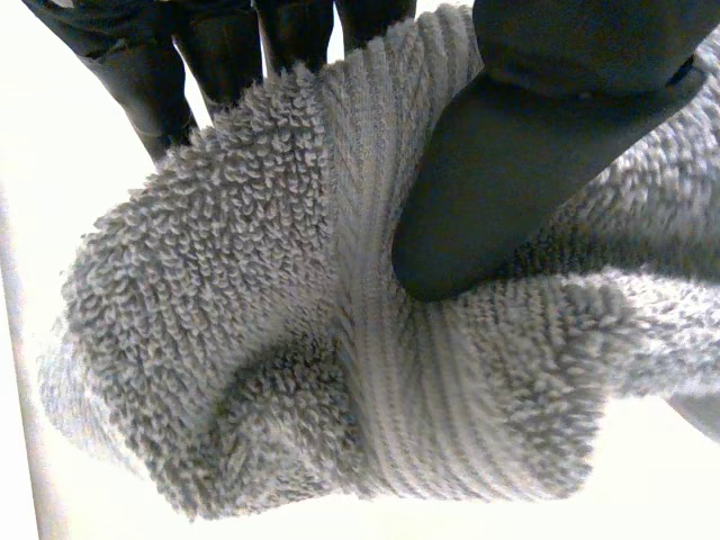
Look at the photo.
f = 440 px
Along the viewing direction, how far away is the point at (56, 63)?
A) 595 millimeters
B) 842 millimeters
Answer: A
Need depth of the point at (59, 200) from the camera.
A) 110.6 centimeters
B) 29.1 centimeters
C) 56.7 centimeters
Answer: C
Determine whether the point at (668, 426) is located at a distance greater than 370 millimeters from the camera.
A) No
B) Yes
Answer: B
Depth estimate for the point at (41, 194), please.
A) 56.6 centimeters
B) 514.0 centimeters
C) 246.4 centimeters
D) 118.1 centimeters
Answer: A
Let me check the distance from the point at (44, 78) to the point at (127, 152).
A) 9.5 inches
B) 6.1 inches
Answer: B
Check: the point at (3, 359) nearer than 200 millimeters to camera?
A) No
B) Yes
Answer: A
